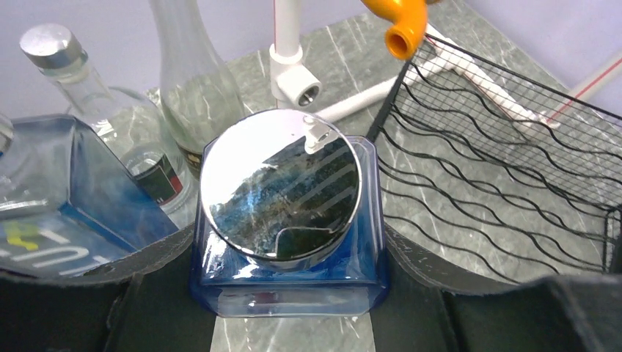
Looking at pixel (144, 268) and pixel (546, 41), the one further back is pixel (546, 41).
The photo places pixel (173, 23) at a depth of 9in.
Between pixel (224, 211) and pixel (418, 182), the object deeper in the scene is pixel (418, 182).
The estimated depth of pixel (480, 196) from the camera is 18in.
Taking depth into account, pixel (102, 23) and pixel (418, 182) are 19in apart.
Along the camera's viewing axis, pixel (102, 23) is 16in out.
